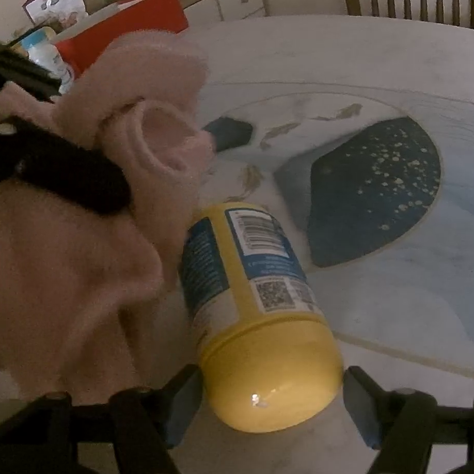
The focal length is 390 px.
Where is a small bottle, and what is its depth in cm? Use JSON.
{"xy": [43, 51], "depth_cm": 42.9}
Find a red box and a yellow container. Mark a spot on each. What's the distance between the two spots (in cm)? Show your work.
Red box: at (128, 20), depth ≈ 57.2 cm
Yellow container: at (263, 319), depth ≈ 13.3 cm
Gap in the image plane ≈ 58.4 cm
Depth gap = 57.2 - 13.3 = 43.9 cm
Total distance = √(gap in the image plane² + depth gap²) = √(58.4² + 43.9²) = 73.1 cm
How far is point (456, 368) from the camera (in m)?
0.185
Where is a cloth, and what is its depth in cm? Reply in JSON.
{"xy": [77, 252], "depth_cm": 10.2}
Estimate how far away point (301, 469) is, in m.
0.172
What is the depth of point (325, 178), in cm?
29.4
